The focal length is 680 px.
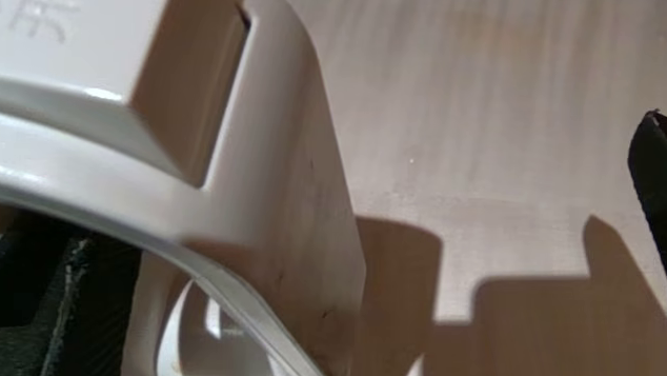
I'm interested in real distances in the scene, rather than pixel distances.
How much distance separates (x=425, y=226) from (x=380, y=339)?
4.1 cm

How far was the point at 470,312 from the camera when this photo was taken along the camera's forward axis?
0.220 metres

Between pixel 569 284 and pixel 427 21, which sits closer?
pixel 569 284

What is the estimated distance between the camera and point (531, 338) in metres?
0.215

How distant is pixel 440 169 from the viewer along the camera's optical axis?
241 mm

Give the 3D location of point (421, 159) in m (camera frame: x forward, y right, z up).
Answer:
(0.244, 0.031, 0.010)

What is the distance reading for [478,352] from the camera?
0.705 ft

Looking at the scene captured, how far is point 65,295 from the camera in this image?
0.079 metres

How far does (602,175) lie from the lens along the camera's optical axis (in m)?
0.233

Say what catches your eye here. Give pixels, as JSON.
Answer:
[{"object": "handle", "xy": [265, 139]}]

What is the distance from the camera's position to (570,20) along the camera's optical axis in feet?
0.858

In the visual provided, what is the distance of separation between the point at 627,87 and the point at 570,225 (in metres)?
0.060

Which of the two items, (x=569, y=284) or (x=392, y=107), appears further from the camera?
(x=392, y=107)

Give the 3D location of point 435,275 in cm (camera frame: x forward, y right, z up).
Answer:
(22.7, 3.4, -2.9)

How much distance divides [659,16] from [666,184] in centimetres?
18.4

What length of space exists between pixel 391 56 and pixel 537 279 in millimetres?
101

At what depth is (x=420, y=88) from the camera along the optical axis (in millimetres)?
256
